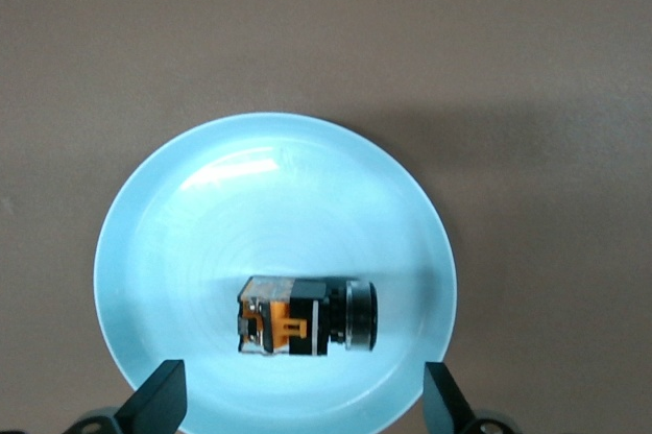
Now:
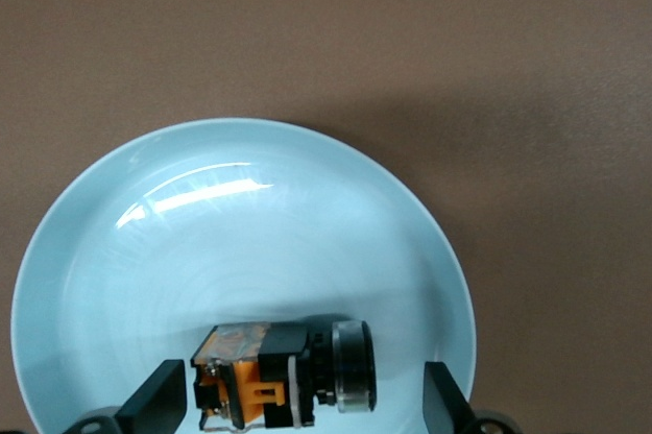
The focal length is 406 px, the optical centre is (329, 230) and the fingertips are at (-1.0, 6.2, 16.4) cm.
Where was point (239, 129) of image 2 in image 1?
[287, 122]
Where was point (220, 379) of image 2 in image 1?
[258, 314]
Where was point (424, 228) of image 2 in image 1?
[426, 217]
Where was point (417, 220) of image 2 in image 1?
[422, 210]
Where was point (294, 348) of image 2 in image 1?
[318, 295]
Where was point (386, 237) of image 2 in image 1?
[395, 220]
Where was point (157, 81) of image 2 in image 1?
[224, 76]
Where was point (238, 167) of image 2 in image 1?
[283, 151]
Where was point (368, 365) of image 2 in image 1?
[373, 316]
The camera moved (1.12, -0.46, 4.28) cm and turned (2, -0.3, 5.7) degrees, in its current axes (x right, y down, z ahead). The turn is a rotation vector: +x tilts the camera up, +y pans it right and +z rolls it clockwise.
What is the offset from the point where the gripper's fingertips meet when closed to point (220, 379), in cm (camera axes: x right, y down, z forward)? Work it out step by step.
Match in image 1: (258, 314)
Lens distortion: small
With the camera's turn undone = (258, 314) rotated by (-2, 0.3, -5.7) degrees = (269, 335)
Disparity in x = 269 - 220 = 49 px
Pixels from centre = 269 - 329 = -60 px
Depth = (focal length × move right - pixels from centre × move ahead) / disparity = (406 × 1.12 - (-60) × 4.28) / 49 = (454.72 - (-256.8)) / 49 = 711.52 / 49 = 14.5 cm
Right of the camera = (x - centre x) × depth / focal length = (220 - 329) × 14.5 / 406 = -3.9 cm
Down from the camera = (y - centre y) × depth / focal length = (379 - 230) × 14.5 / 406 = 5.3 cm
From the fingertips = (right, down, depth) - fingertips = (-3.9, 5.3, 14.5) - (-1.0, 6.2, 16.4) = (-2.9, -0.9, -1.9) cm
Is that point where the fingertips would close? maybe
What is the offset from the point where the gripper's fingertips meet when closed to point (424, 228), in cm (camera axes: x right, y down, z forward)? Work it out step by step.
Match in image 1: (426, 217)
Lens distortion: small
With the camera's turn undone = (426, 217) rotated by (-2, 0.3, -5.7) degrees = (427, 221)
Disparity in y = 221 - 228 = -7 px, too small to triangulate
Estimated depth ≈ 15.6 cm
Right of the camera = (x - centre x) × depth / focal length = (424 - 329) × 15.6 / 406 = 3.7 cm
Down from the camera = (y - centre y) × depth / focal length = (228 - 230) × 15.6 / 406 = -0.1 cm
From the fingertips = (right, down, depth) - fingertips = (3.7, -0.1, 15.6) - (-1.0, 6.2, 16.4) = (4.7, -6.3, -0.8) cm
Is that point where the fingertips would close? no
